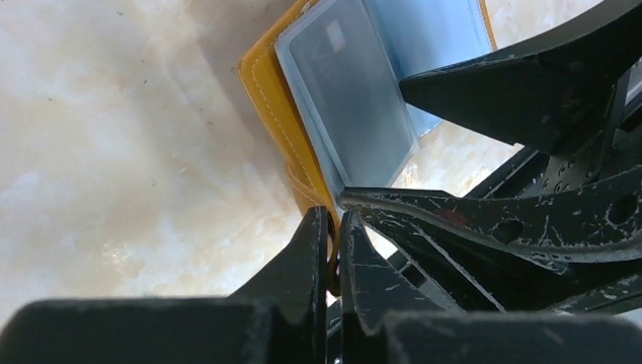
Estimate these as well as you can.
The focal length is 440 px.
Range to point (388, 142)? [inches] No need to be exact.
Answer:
8
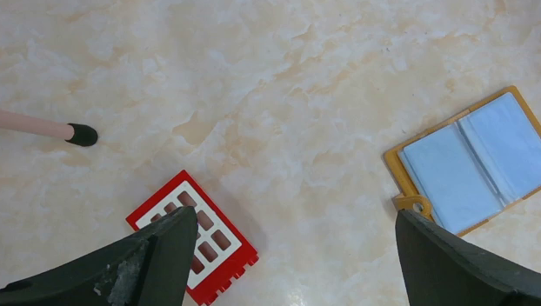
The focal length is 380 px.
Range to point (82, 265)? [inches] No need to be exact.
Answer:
4
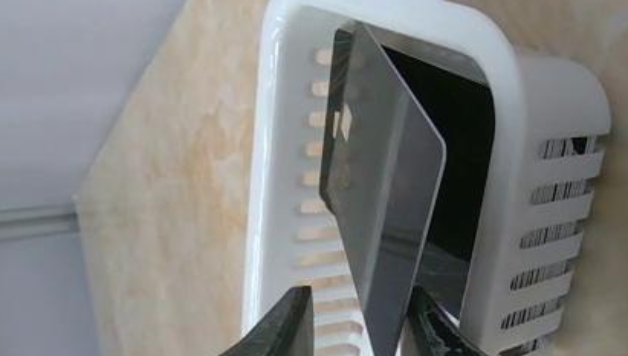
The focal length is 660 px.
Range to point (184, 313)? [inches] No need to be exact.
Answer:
17
